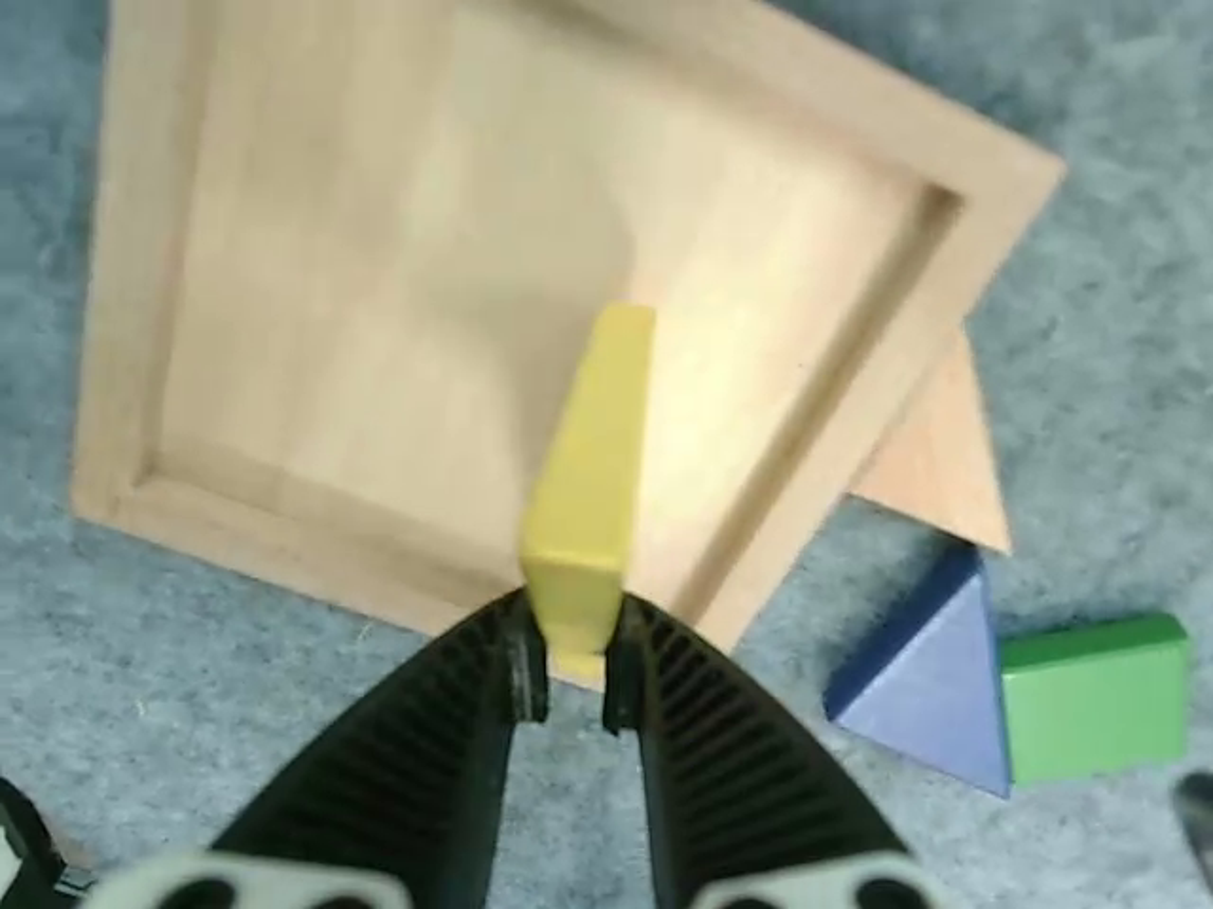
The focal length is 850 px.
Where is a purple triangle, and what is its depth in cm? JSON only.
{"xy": [929, 673], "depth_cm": 16.8}
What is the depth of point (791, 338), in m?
0.14
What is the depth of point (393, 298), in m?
0.14
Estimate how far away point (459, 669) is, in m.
0.10
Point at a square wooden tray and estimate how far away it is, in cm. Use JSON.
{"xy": [342, 247], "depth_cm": 13.2}
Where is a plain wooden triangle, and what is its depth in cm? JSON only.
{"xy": [948, 463], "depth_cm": 14.2}
